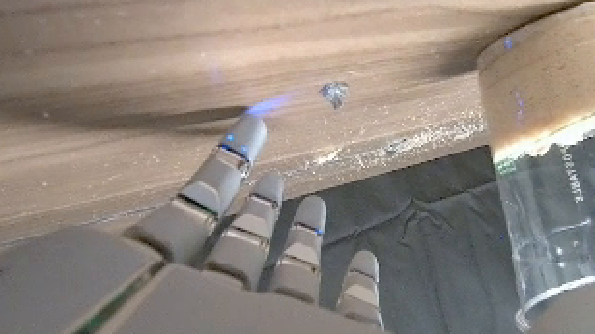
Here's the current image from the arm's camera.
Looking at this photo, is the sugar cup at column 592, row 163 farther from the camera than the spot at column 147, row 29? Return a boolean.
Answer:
True
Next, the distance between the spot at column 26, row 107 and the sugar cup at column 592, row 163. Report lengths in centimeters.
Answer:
Just about 19.7 cm.
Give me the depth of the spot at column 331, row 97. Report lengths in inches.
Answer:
Roughly 7.7 in from the viewpoint.
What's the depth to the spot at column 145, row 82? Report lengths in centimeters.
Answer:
It's 13.7 cm away.
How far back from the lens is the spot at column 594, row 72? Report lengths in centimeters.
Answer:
16.2 cm, roughly.
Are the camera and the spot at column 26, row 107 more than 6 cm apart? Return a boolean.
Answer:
True
